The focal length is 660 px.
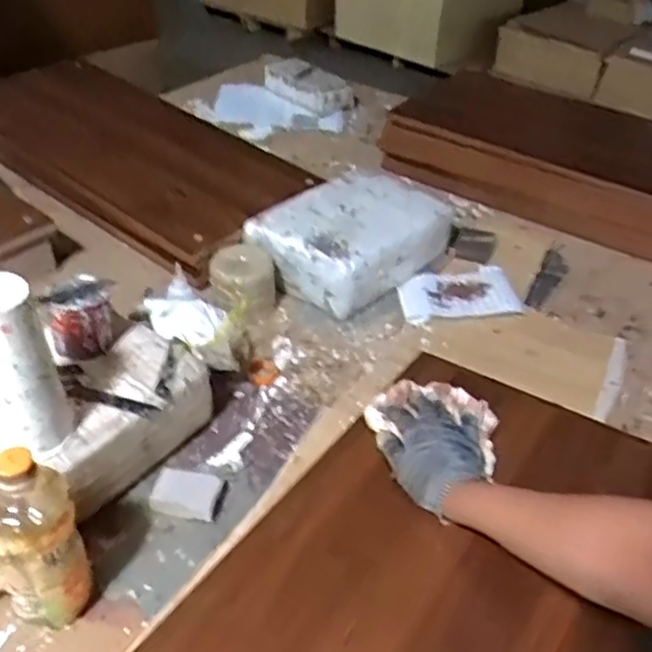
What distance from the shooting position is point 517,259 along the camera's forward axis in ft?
3.86

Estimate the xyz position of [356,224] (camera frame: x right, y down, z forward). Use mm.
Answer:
(49, -161, 1052)

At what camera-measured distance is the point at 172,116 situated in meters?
1.37

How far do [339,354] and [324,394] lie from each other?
96 millimetres

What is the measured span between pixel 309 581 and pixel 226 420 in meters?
0.28

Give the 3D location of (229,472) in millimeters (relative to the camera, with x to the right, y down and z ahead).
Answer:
(-112, 171, 775)

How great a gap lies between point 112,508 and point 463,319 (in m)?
0.56

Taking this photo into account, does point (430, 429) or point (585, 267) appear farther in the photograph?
point (585, 267)

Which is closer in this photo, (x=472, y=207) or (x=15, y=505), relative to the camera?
(x=15, y=505)

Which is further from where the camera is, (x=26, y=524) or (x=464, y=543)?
(x=464, y=543)

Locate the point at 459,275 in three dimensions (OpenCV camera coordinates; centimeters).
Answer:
(22.6, -8.6, 112.3)

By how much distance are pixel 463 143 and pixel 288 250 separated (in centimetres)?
47.3

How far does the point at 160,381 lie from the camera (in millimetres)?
744

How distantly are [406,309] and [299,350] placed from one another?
0.603 feet

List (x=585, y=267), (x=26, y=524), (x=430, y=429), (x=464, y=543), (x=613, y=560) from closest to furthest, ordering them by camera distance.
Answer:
(x=613, y=560) < (x=26, y=524) < (x=464, y=543) < (x=430, y=429) < (x=585, y=267)

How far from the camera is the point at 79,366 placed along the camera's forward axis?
2.466 feet

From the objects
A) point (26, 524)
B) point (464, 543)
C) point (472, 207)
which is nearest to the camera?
point (26, 524)

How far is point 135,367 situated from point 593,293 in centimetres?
72.7

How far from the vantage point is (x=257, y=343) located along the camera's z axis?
954 mm

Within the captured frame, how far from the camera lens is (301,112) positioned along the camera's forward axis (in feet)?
5.74

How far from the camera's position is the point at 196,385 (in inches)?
30.02

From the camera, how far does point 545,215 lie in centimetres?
123.4

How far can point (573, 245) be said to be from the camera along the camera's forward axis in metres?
1.21
